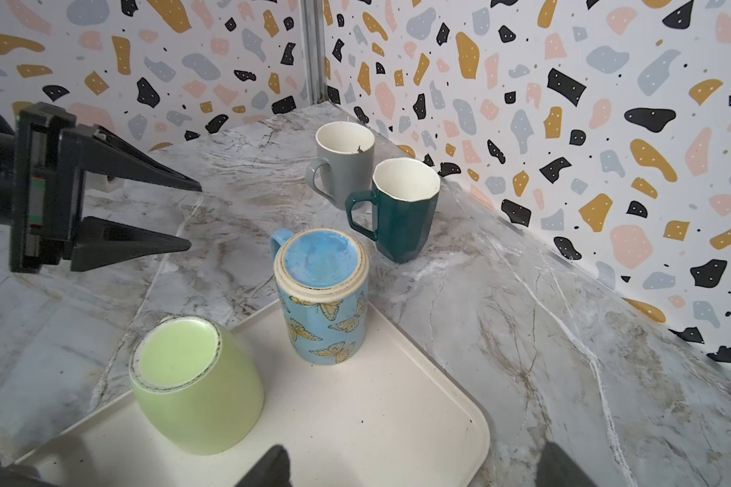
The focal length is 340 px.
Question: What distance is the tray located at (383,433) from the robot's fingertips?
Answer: 253 mm

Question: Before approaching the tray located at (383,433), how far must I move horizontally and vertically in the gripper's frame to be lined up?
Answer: left: 27 mm / down: 192 mm

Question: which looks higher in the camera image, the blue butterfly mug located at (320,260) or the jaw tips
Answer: the blue butterfly mug located at (320,260)

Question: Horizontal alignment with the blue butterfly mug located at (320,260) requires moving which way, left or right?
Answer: left

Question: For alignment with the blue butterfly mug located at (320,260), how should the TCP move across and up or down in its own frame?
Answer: left: 81 mm / down: 43 mm

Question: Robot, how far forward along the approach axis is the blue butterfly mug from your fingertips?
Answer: 212 mm

